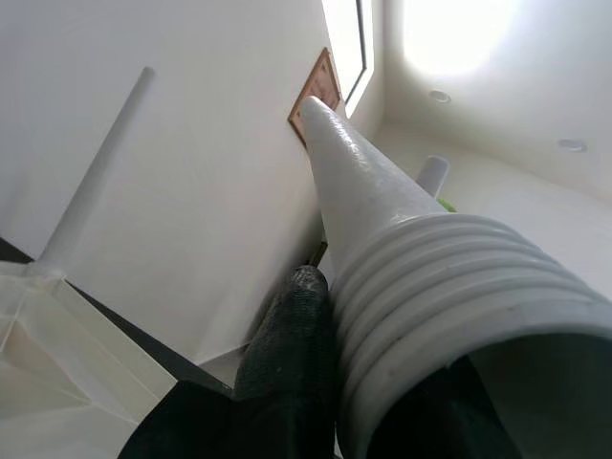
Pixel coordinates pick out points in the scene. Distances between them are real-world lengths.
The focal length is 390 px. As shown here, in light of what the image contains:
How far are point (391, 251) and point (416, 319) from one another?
0.043 ft

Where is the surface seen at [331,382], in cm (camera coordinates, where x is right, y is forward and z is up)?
(0.4, 6.8, -2.7)

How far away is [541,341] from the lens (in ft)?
0.272

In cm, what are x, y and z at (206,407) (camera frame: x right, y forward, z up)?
(-1.8, 6.7, -3.1)

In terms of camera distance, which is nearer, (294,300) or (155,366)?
(294,300)

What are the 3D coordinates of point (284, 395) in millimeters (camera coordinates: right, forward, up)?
(-4, 65, -28)

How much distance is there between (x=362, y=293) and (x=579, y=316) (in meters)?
0.036

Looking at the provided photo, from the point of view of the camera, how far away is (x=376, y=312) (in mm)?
70

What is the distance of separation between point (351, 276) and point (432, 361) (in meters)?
0.022

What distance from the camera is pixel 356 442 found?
0.067m

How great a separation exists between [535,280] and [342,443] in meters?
0.046

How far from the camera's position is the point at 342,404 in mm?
69

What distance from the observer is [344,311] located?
0.074 meters

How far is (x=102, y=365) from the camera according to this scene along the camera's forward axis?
1.427 feet

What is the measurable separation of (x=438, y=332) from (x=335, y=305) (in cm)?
2.0

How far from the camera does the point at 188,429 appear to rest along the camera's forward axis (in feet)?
0.210

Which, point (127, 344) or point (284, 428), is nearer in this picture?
point (284, 428)

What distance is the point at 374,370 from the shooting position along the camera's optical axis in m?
0.068

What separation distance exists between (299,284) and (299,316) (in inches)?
0.40

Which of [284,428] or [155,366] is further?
[155,366]

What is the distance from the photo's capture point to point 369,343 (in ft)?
0.226
